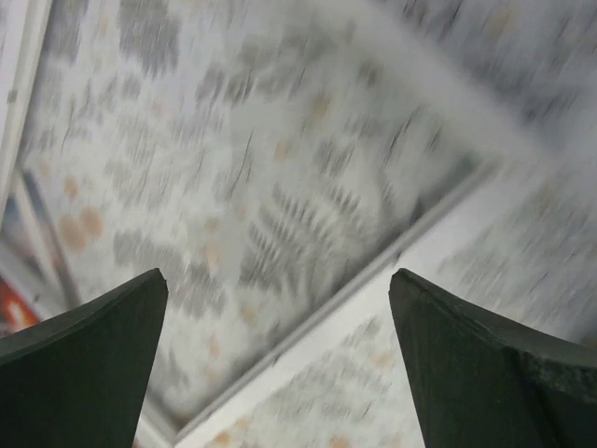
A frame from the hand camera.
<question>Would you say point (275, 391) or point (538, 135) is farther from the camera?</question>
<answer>Looks like point (275, 391).</answer>
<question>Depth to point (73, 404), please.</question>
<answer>0.079 m or so.</answer>
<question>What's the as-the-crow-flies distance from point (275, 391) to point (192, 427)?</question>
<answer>Straight line: 0.118 m.</answer>
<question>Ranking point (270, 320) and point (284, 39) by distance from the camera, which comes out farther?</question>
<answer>Point (270, 320) is the farther one.</answer>
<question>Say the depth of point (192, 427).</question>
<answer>It's about 0.400 m away.</answer>
